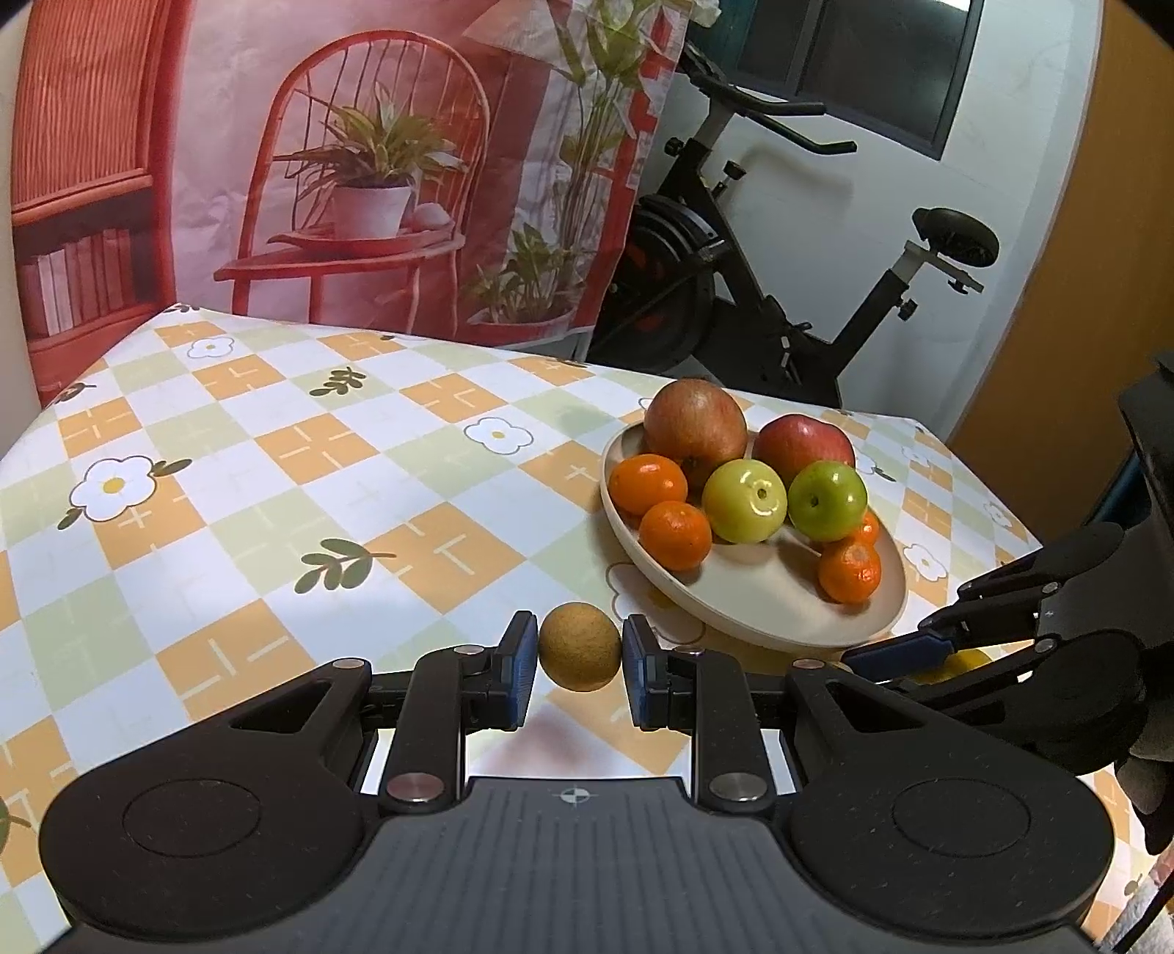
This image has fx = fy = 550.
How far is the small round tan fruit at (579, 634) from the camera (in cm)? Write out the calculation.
Physical size ~ 2.4 cm
Opposite edges: (579, 602), (579, 691)
Apparent size = 691 - 602 = 89 px
Depth = focal length * physical size / apparent size = 550 * 2.4 / 89 = 14.8 cm
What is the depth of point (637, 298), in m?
1.36
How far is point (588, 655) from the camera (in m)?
0.14
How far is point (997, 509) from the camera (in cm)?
47.2
